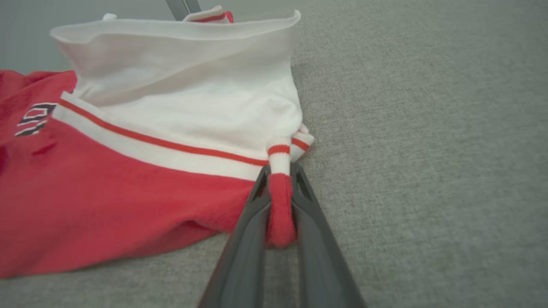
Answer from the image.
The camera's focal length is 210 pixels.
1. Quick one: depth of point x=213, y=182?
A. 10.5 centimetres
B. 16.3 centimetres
A.
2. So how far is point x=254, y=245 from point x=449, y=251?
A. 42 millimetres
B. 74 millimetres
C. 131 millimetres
B.
